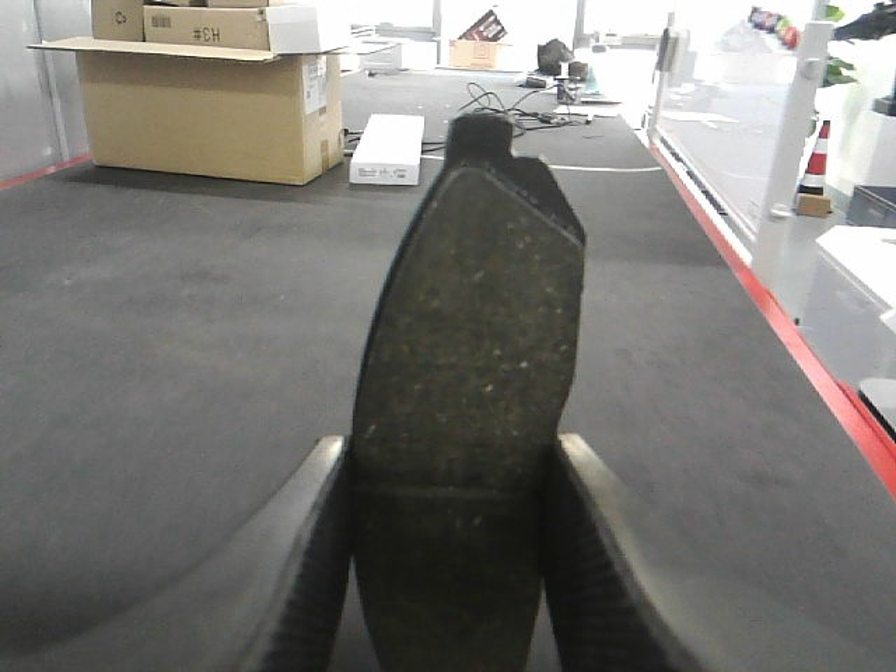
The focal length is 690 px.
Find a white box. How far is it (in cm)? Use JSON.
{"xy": [384, 147], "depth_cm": 152.5}
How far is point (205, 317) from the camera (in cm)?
82.2
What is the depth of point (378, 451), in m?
0.12
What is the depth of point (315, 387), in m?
0.69
